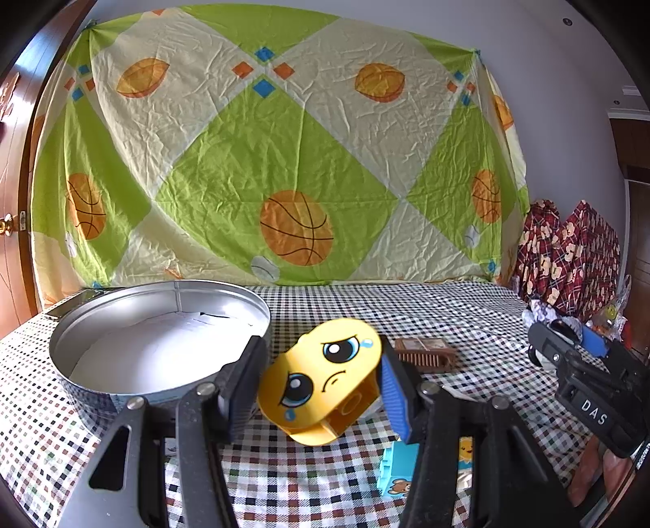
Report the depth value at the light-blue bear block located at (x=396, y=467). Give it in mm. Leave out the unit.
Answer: 113
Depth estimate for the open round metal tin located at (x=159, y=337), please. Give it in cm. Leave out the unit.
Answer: 28
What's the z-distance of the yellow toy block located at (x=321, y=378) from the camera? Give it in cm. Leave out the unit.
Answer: 10
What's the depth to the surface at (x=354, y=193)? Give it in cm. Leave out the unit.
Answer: 50
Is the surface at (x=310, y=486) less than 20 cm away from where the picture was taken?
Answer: yep
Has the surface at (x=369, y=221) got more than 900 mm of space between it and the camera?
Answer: nope
